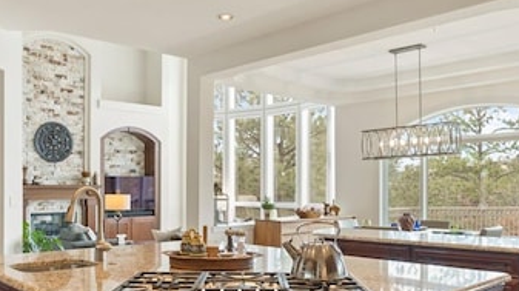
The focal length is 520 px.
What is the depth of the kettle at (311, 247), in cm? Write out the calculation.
Edges: (305, 222), (323, 282)
True span ≈ 24.9 cm
Span in the image = √((323 − 305)² + (282 − 222)²) = 63 px
Distance = focal length × true span ÷ span in the image = 520 × 24.9 ÷ 63 = 205.5 cm
